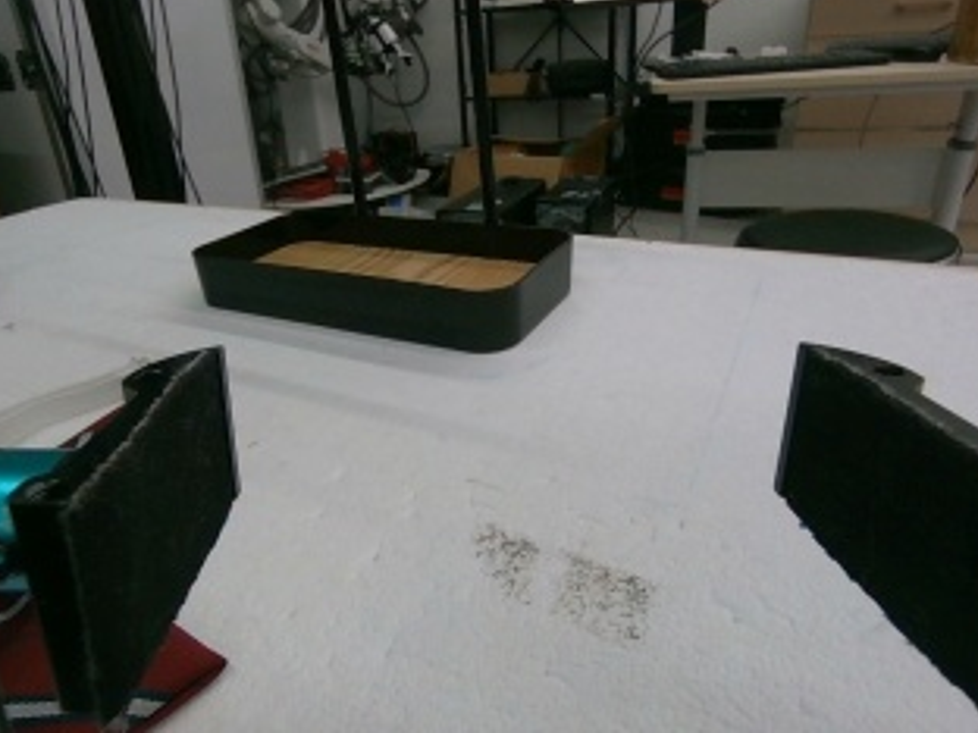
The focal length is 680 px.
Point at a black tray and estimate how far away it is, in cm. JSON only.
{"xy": [427, 314], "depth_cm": 30.9}
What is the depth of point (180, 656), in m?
0.17
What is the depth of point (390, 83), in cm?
341.6
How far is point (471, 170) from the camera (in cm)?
273.5
